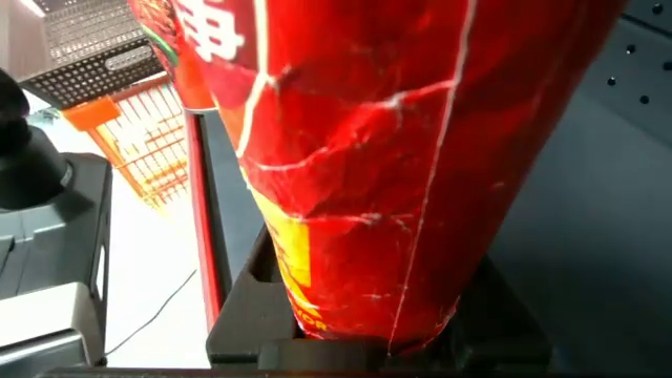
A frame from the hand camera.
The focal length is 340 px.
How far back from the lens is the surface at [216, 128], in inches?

11.7 inches

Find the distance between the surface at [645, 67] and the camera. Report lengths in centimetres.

22.6 centimetres

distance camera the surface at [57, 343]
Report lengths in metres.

0.316 metres

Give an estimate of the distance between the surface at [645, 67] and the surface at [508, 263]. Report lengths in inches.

6.3 inches

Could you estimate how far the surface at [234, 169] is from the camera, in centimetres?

26.2 centimetres

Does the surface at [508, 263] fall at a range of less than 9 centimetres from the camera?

no

